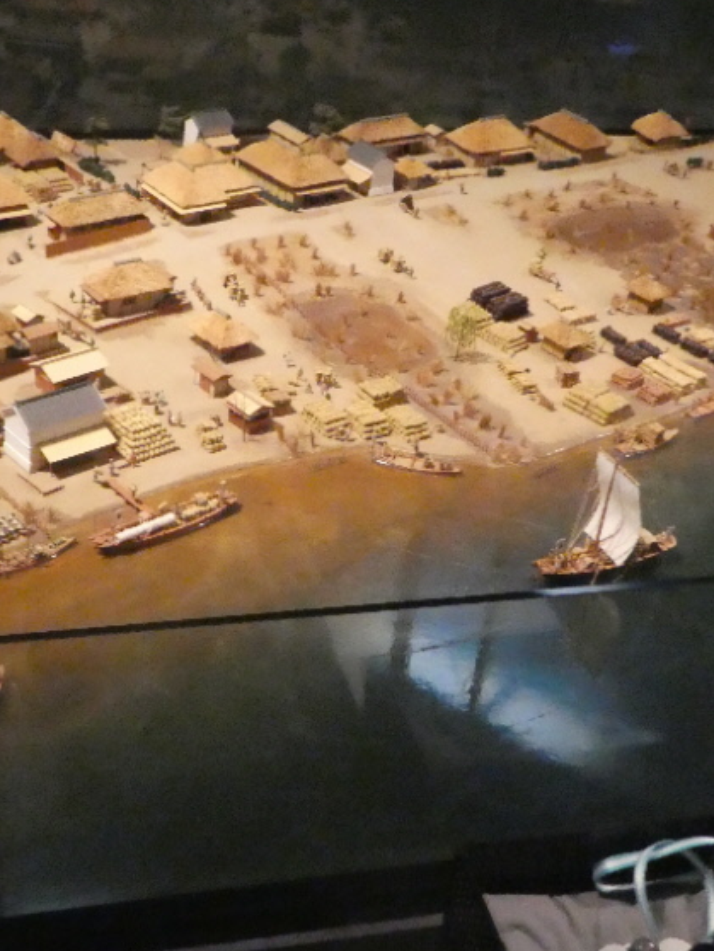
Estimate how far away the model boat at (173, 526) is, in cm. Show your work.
Edge pixels: (99, 552), (234, 497)
Actual span: about 14.3 cm
Span in pixels = sqrt((234 - 99)^2 + (552 - 497)^2) = 146 px
Focal length: about 1420 px
Distance from the camera = focal length * actual span / span in pixels = 1420 * 14.3 / 146 = 139.1 cm
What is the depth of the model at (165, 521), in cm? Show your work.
Edge pixels: (99, 552), (235, 497)
Actual span: about 14.4 cm
Span in pixels = sqrt((235 - 99)^2 + (552 - 497)^2) = 147 px
Distance from the camera = focal length * actual span / span in pixels = 1420 * 14.4 / 147 = 139.1 cm
